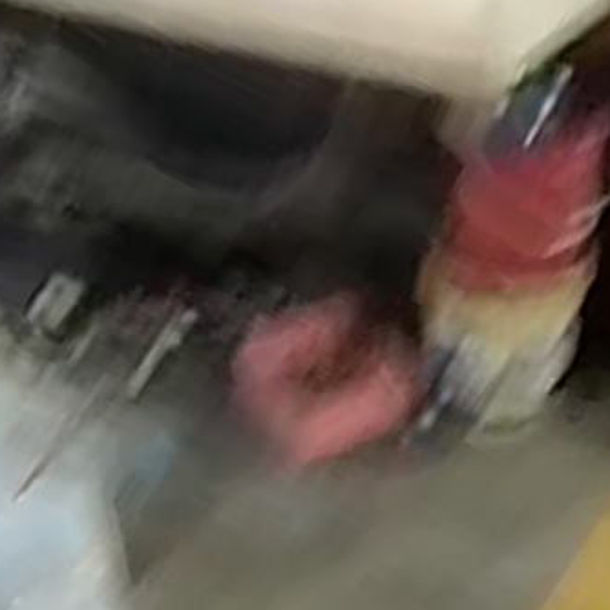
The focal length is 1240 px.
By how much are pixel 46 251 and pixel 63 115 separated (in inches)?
10.18

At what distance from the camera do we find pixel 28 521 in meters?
1.687

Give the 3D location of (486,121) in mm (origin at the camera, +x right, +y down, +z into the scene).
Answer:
(300, -301, 2104)

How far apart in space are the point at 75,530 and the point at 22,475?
0.121 metres

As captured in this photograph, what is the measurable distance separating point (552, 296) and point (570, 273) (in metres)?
0.051

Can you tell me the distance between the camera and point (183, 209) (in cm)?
239.9

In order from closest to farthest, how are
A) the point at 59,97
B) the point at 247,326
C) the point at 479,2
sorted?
the point at 479,2 < the point at 59,97 < the point at 247,326

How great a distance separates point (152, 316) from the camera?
245.0 centimetres

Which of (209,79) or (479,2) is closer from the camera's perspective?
(479,2)

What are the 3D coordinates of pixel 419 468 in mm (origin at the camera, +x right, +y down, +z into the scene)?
(200, 287, 2163)

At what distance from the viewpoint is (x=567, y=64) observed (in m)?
2.194

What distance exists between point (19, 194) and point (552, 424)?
106.7 centimetres

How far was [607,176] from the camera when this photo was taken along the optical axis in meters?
2.084

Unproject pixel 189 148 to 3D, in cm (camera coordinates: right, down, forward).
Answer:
(-21.9, -29.2, 236.4)

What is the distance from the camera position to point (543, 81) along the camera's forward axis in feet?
6.968

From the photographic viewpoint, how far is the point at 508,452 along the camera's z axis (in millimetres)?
2270

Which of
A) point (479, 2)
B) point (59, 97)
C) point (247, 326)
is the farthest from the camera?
point (247, 326)

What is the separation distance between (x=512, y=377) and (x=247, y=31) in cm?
82.0

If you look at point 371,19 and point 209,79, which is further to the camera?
point 209,79

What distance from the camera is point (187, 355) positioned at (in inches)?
97.55

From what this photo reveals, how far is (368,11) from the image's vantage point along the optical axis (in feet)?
5.590

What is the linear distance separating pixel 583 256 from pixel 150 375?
2.816 feet
